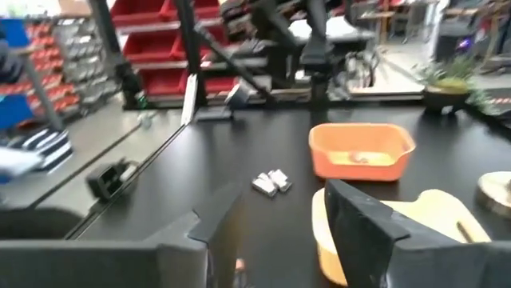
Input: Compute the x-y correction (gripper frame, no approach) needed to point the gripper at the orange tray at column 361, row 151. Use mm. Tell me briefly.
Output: Go 196mm to the right and 137mm down.
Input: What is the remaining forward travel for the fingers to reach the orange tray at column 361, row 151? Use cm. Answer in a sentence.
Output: Moving straight along its axis, the tool tip reaches the level of the orange tray at column 361, row 151 after 38.1cm.
